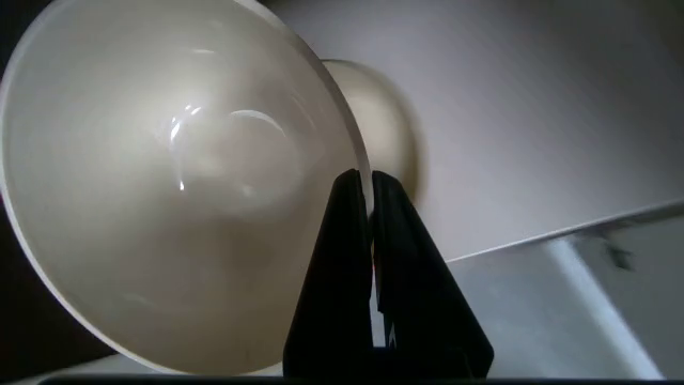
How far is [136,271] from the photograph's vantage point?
6.75 inches

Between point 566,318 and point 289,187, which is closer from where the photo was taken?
point 289,187

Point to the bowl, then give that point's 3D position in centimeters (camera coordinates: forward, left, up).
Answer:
[182, 183], at (19.3, 8.7, 0.4)

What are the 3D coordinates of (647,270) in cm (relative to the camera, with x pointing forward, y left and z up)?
(31.1, -27.5, -7.1)

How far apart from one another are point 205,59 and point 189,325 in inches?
4.91

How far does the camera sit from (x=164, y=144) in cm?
18.7

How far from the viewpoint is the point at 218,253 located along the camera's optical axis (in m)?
0.188

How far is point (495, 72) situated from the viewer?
215 millimetres

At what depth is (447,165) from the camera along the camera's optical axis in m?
0.214

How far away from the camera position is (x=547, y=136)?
19.8 cm

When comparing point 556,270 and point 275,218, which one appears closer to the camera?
point 275,218

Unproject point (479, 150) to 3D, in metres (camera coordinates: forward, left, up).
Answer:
(0.210, -0.084, 0.025)

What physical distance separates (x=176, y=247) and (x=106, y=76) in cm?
8.8

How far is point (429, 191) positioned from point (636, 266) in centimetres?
26.0

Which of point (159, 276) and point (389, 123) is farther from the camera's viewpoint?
point (389, 123)

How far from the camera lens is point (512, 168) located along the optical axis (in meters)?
0.202

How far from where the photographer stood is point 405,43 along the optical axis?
0.768 ft

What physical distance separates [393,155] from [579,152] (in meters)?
0.104
